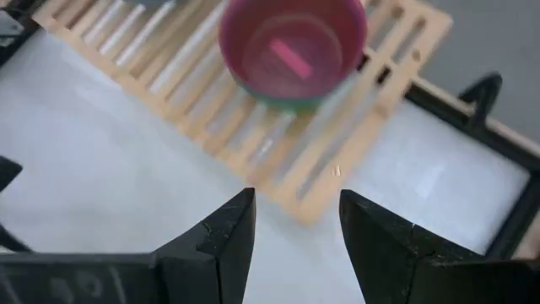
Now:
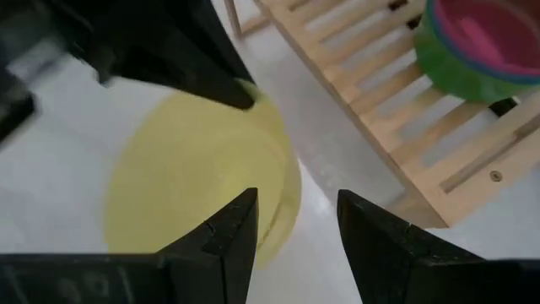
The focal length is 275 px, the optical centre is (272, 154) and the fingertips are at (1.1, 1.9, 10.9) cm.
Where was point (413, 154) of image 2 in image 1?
[266, 174]
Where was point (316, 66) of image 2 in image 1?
[169, 122]
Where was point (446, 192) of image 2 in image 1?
[301, 198]
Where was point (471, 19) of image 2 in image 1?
[279, 41]
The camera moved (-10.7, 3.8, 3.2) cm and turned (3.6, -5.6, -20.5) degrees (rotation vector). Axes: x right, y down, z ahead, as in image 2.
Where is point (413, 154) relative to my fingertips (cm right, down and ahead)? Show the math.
Same point in image 1: (266, 174)
Lens distortion: small
Corrected for the turn = (266, 174) rotated by (-3.6, 5.6, 20.5) degrees = (283, 193)
Parallax in x = 283 - 413 = -130 px
Pixels from centre = 283 - 272 = 11 px
Depth = (focal length * move right - pixels from centre * move ahead) / parallax = (275 * (-10.7) - 11 * 3.2) / (-130) = (-2942.5 - 35.2) / (-130) = -2977.7 / (-130) = 22.9 cm
Right of the camera = (x - centre x) * depth / focal length = (413 - 272) * 22.9 / 275 = 11.7 cm
Down from the camera = (y - centre y) * depth / focal length = (154 - 154) * 22.9 / 275 = 0.0 cm
Offset = (right, down, depth) - fingertips = (11.7, 0.0, 22.9) - (1.1, 1.9, 10.9) = (10.6, -1.9, 12.0) cm
Is that point where the fingertips would close? no
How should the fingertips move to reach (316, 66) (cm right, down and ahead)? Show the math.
Same point in image 1: (169, 122)
Lens distortion: small
Corrected for the turn = (169, 122) rotated by (-3.6, 5.6, 20.5) degrees = (213, 112)
Parallax in x = 213 - 316 = -103 px
Pixels from centre = 213 - 272 = -59 px
Depth = (focal length * move right - pixels from centre * move ahead) / parallax = (275 * (-10.7) - (-59) * 3.2) / (-103) = (-2942.5 - (-188.8)) / (-103) = -2753.7 / (-103) = 26.7 cm
Right of the camera = (x - centre x) * depth / focal length = (316 - 272) * 26.7 / 275 = 4.3 cm
Down from the camera = (y - centre y) * depth / focal length = (66 - 154) * 26.7 / 275 = -8.5 cm
Offset = (right, down, depth) - fingertips = (4.3, -8.5, 26.7) - (1.1, 1.9, 10.9) = (3.2, -10.4, 15.8) cm
Is that point where the fingertips would close? no
